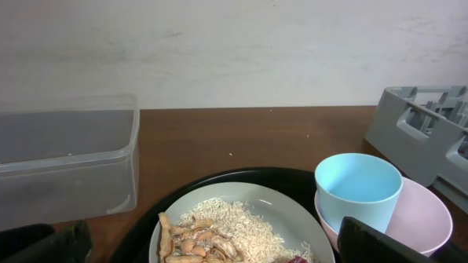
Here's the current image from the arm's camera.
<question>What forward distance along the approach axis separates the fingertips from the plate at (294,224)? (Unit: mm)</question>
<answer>155 mm</answer>
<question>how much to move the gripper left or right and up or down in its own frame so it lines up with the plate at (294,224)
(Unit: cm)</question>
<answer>9.0 cm to the right, 14.5 cm down</answer>
